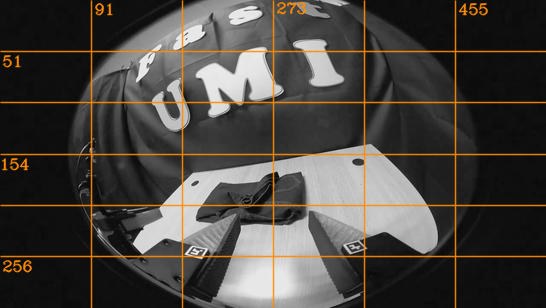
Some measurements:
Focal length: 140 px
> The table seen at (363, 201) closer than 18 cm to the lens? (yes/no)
No
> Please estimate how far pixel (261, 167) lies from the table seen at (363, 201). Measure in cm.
Roughly 49.7 cm
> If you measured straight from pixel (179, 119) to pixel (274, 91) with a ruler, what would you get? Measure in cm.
Roughly 52.8 cm
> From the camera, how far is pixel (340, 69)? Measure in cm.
Roughly 44.4 cm
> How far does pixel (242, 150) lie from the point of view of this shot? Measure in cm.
Roughly 68.1 cm
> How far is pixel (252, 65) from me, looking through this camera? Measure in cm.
Roughly 47.0 cm
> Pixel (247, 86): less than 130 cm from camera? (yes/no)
Yes
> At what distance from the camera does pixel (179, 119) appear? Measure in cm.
Roughly 59.6 cm
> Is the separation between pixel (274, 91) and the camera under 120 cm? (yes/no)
Yes
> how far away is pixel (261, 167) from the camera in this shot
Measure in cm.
Roughly 68.8 cm
